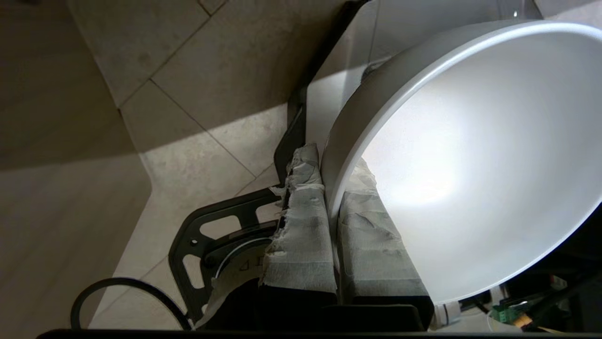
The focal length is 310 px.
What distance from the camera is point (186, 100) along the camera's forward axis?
26.99 inches

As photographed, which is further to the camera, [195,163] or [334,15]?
[195,163]

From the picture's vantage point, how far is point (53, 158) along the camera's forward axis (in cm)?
40.0

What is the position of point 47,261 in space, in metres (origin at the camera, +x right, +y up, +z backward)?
(-0.293, -0.102, -0.350)

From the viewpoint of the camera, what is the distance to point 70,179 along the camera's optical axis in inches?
16.60

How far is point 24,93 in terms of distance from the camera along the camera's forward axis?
0.381m

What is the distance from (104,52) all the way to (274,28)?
13.89 inches

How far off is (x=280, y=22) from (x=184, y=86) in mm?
253

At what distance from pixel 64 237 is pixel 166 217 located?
1.359ft

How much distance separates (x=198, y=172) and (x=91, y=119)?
0.283m

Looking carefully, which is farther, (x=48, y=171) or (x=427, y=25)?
(x=427, y=25)

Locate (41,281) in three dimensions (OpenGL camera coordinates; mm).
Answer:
(-287, -120, -334)

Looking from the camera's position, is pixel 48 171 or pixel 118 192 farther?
pixel 118 192

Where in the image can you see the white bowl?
(479, 160)

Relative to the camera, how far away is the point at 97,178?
488 millimetres

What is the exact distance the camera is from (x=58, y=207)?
387 mm

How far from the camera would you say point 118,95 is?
653 mm

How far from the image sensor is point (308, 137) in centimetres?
52.6
